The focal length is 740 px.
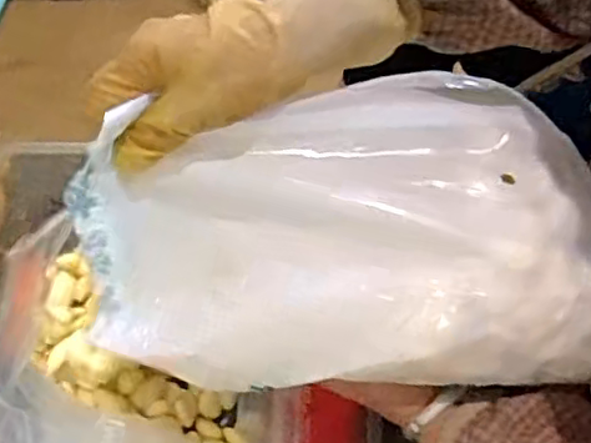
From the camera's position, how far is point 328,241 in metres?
0.378

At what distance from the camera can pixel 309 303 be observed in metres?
0.378

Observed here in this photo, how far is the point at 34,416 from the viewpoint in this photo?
17.03 inches

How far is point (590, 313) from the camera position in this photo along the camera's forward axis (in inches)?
14.74

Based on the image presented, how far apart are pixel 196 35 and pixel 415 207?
137 millimetres

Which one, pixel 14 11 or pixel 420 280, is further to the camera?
pixel 14 11

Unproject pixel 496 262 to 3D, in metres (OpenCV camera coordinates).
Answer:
(0.098, 0.020, 0.368)

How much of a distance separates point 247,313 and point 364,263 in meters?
0.065

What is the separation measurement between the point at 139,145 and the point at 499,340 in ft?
0.667

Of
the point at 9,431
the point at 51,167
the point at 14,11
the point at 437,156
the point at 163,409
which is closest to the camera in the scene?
the point at 437,156

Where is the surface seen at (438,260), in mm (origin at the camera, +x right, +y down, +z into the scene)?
(70, 19, 370)

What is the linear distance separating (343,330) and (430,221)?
2.75 inches

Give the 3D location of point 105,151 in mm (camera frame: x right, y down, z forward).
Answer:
(-93, -34, 356)

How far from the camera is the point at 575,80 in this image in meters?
0.505

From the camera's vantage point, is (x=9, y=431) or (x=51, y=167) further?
(x=51, y=167)

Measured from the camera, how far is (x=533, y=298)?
0.370 metres

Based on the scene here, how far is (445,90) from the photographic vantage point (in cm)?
41.1

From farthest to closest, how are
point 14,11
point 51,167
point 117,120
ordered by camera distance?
point 14,11
point 51,167
point 117,120

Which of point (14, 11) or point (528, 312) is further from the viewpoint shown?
point (14, 11)

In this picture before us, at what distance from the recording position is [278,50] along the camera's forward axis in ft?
1.145

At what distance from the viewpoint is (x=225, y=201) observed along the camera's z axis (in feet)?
1.271

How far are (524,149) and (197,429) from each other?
0.964 feet
